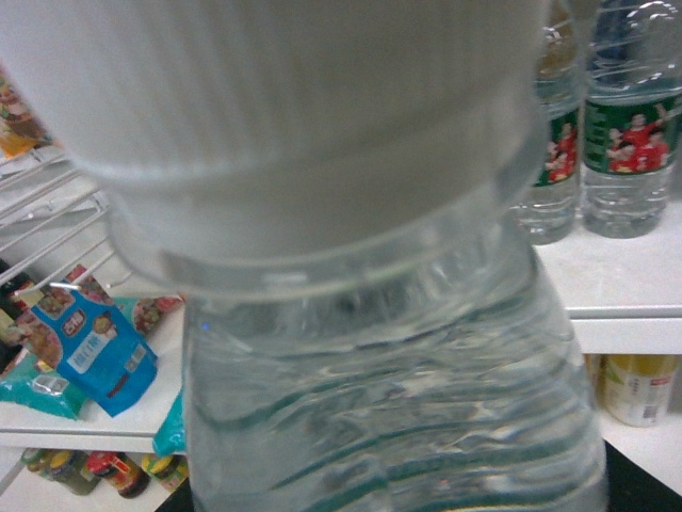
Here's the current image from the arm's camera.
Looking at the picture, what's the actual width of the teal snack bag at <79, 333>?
4.9 inches
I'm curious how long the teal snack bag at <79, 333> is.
8.5 inches
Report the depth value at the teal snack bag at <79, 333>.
24.4 inches
